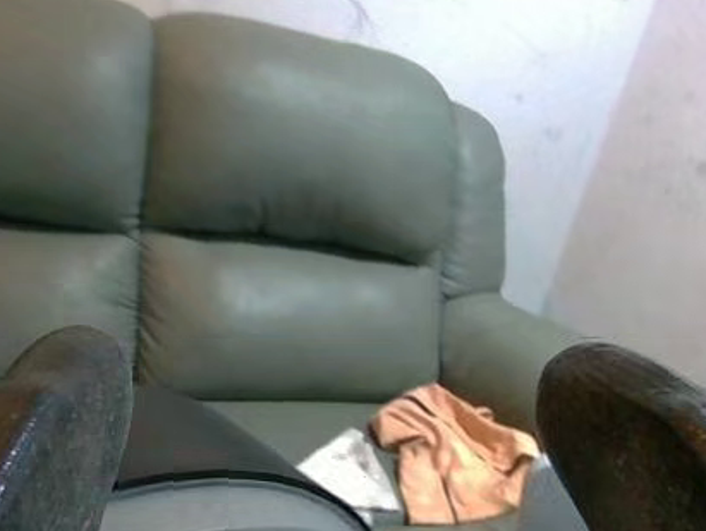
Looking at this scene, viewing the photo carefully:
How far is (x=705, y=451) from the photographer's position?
69 millimetres

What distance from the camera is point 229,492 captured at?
204 mm

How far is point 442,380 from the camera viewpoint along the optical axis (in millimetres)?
1192

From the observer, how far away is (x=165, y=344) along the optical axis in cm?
98.2

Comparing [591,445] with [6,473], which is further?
[591,445]

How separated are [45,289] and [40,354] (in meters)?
0.910

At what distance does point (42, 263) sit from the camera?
0.926 metres

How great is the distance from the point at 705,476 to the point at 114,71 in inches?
39.65

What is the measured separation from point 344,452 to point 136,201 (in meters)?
0.464

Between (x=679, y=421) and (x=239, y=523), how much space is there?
0.496ft

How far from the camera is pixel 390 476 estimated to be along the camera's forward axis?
916 millimetres

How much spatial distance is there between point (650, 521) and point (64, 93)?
38.39 inches

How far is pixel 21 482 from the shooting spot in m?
0.061

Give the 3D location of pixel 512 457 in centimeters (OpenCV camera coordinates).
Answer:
(21.7, 26.4, 96.2)

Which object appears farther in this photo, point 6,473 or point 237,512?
point 237,512

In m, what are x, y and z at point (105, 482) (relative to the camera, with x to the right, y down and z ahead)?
(-0.033, 0.029, 0.089)

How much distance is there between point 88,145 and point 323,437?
518 mm

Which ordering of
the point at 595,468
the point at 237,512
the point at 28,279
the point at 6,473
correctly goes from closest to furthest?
the point at 6,473
the point at 595,468
the point at 237,512
the point at 28,279

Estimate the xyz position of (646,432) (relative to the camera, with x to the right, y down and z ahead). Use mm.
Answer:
(31, 18, 77)

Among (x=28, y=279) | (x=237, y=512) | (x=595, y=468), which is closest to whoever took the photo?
(x=595, y=468)

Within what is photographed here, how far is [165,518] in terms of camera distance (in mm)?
184

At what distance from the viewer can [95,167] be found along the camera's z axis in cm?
94.9
